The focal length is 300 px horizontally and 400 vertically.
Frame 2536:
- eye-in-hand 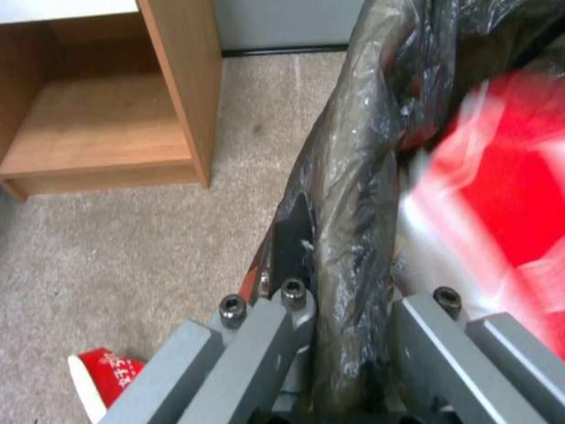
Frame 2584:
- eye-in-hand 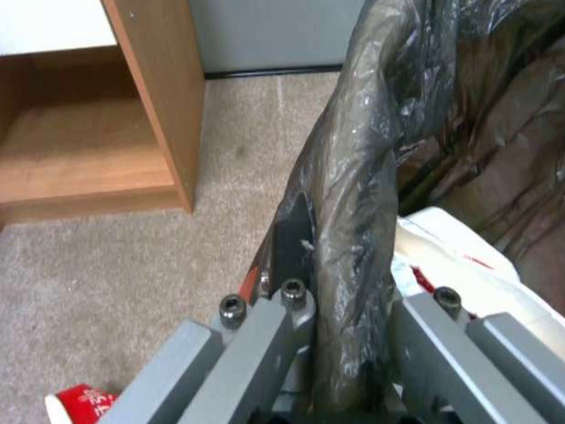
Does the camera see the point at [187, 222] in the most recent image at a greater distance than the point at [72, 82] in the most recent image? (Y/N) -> N.
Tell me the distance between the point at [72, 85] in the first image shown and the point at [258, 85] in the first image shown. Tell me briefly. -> About 0.407 m apart.
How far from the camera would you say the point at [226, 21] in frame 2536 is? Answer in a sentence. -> It's 0.720 m away.
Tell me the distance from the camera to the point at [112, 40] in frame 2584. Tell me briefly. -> Around 0.355 m.
